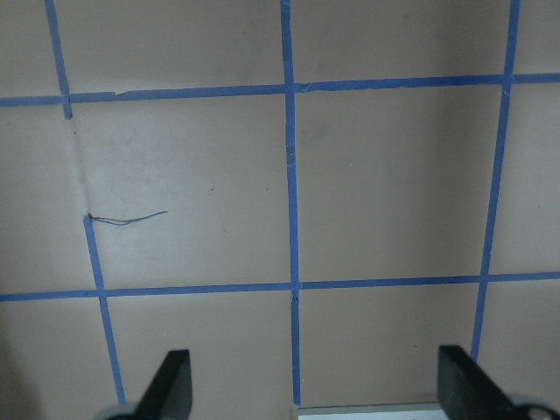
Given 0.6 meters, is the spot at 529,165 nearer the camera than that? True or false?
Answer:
true
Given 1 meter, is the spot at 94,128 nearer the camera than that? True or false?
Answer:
true
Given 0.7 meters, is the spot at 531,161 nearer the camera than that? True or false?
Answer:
true
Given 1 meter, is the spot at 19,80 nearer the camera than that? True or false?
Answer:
true
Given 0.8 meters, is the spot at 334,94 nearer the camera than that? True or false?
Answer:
true
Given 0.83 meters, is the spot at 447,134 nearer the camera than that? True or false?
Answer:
true
